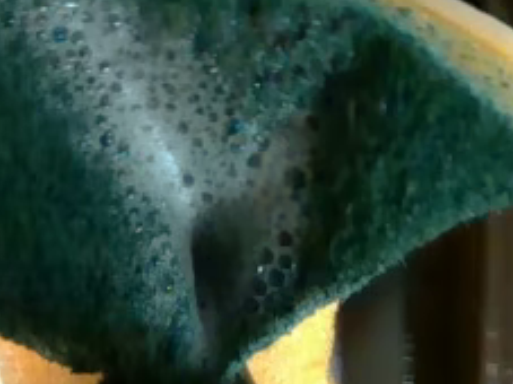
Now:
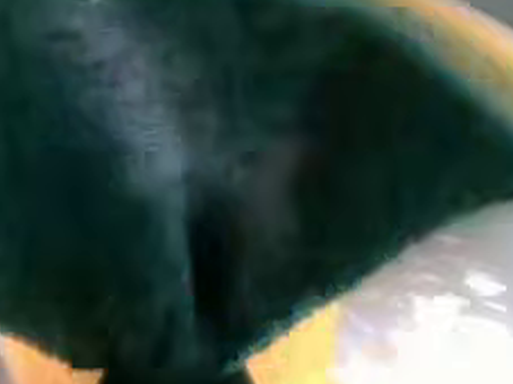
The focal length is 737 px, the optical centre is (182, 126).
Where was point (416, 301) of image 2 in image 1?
out of view
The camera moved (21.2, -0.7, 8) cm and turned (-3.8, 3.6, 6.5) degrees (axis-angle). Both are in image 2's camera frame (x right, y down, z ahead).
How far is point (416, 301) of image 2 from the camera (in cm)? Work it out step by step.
In image 1: out of view, so can't triangulate
Depth by eye ≈ 15.2 cm
